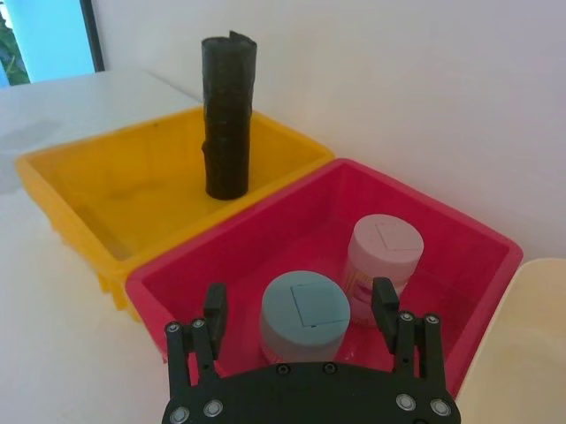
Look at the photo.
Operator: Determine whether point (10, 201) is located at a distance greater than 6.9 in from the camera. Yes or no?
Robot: Yes.
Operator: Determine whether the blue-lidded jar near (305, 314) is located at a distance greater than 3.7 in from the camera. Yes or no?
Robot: Yes.
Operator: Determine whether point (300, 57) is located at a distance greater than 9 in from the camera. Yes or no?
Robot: Yes.
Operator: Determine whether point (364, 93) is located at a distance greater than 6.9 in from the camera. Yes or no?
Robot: Yes.
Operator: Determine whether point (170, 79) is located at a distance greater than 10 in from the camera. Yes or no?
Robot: Yes.
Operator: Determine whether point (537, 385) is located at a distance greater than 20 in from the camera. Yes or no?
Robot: No.
